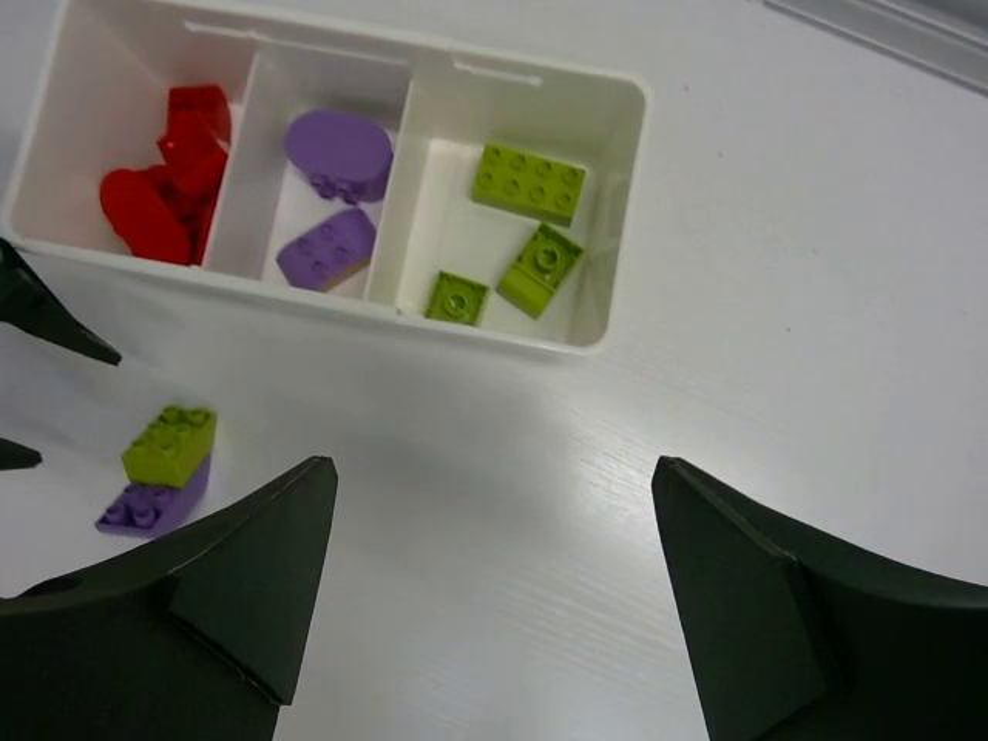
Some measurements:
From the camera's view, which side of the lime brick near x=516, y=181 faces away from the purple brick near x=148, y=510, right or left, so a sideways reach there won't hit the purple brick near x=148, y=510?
right

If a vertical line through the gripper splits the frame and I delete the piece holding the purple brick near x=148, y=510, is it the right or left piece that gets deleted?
left

